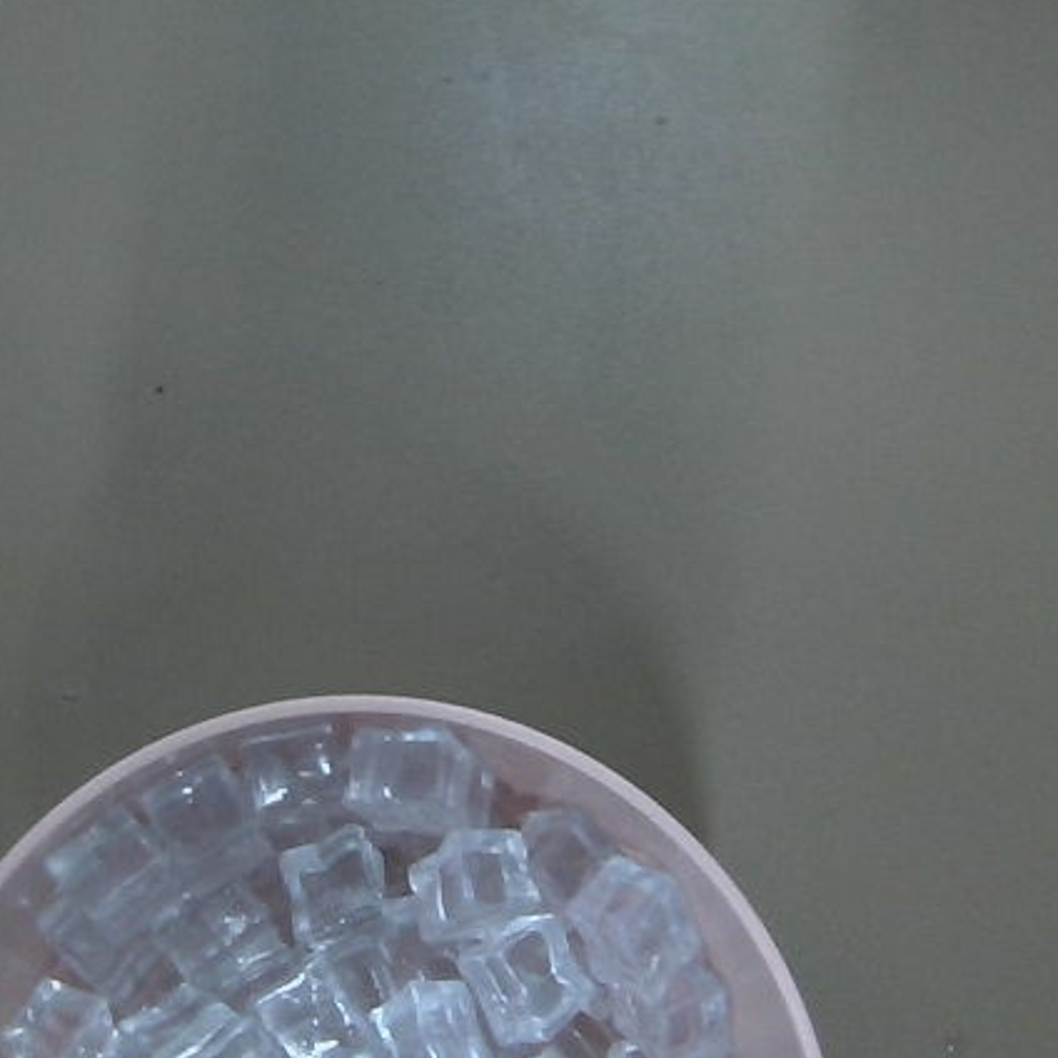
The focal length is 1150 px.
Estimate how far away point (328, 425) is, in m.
0.348
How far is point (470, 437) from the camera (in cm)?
34.7
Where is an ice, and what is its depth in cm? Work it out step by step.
Pixel: (527, 979)
Edges: (501, 926), (553, 1031)
Span in pixels = √((553 - 501)² + (1031 - 926)²) = 117 px
Actual span ≈ 2.8 cm
Depth = focal length × actual span / span in pixels = 1150 × 2.8 / 117 = 27.5 cm
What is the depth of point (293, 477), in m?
0.347
